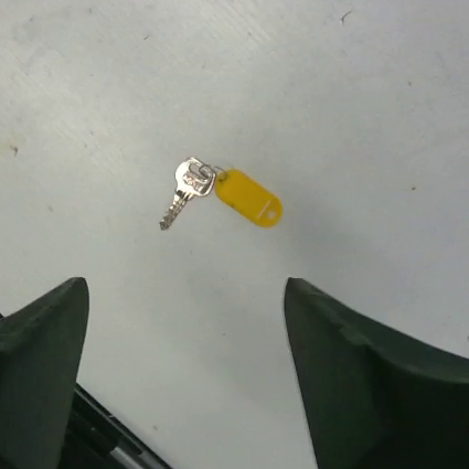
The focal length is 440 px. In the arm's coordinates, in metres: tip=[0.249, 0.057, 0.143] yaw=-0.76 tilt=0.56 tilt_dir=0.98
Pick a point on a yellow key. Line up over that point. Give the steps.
Yellow key: pixel (243, 194)
Where the gripper would land: (210, 192)
Gap right in the picture ≈ 0.022 m
Gap up in the picture ≈ 0.000 m
Picture right, in the arm's axes = (cos(yaw), sin(yaw)) = (cos(-0.76), sin(-0.76)) = (0.725, -0.689)
Picture up, in the arm's axes = (-sin(yaw), cos(yaw)) = (0.689, 0.725)
Move = gap right × picture right + gap up × picture up = 0.022 × (0.725, -0.689) + 0.000 × (0.689, 0.725) = (0.016, -0.015) m
Target = tip + move = (0.249, 0.057) + (0.016, -0.015) = (0.265, 0.042) m
Length of the move = √(0.016² + (-0.015)²) = 0.022 m
Lined up to begin with (within 0.02 m)? 0.022 ≥ 0.02, so no
